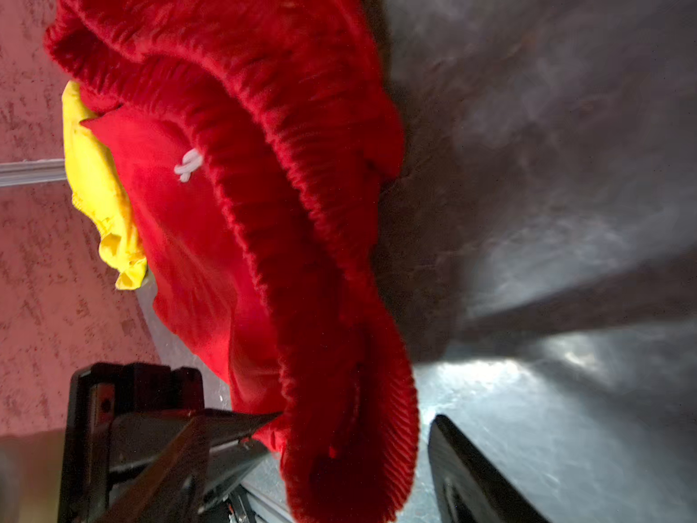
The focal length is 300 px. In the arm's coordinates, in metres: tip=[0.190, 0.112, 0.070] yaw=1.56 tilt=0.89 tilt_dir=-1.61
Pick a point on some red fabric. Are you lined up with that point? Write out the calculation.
Red fabric: at (247, 81)
Spot straight below the gripper: (421, 347)
Offset right in the image ≈ -0.032 m
Offset up in the image ≈ 0.092 m
Image right, in the arm's axes = (cos(yaw), sin(yaw)) = (cos(1.56), sin(1.56)) = (0.011, 1.000)
Image up, in the arm's axes = (-sin(yaw), cos(yaw)) = (-1.000, 0.011)
Move = offset right × image right + offset up × image up = -0.032 × (0.011, 1.000) + 0.092 × (-1.000, 0.011) = (-0.092, -0.031) m
Goal = tip + move = (0.190, 0.112) + (-0.092, -0.031) = (0.098, 0.081) m
Distance to move = √((-0.092)² + (-0.031)²) = 0.097 m
Lined up (within 0.02 m)? 0.097 ≥ 0.02, so no
